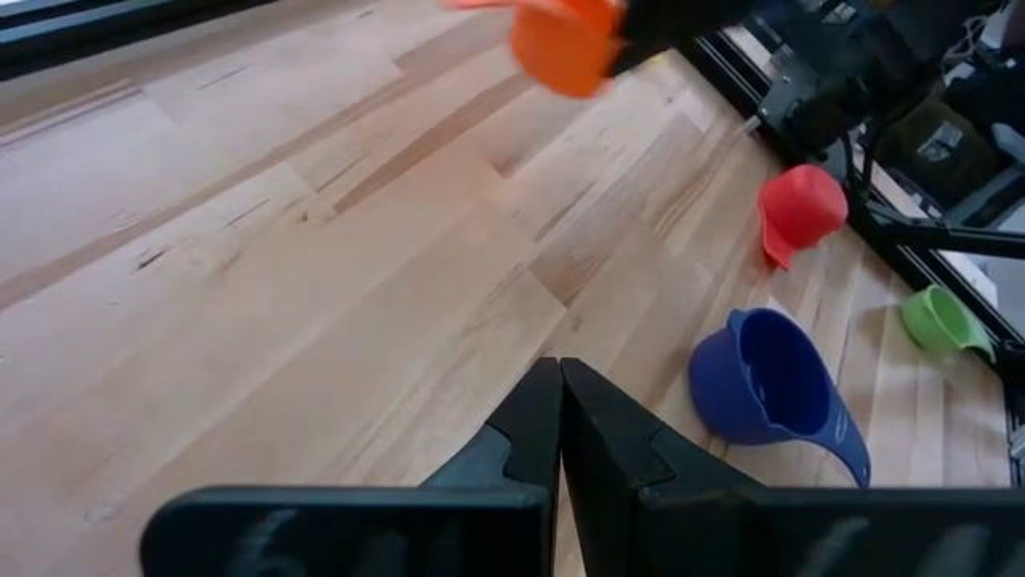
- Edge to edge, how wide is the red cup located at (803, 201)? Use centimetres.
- It's about 8.8 cm across.
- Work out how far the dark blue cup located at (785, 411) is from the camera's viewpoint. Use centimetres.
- Roughly 35.2 cm from the viewpoint.
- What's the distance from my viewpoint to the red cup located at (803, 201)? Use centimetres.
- Its depth is about 47.4 cm.
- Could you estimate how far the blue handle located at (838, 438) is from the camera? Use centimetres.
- 32.3 cm or so.
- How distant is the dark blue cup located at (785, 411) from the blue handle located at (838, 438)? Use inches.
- roughly 1.4 in
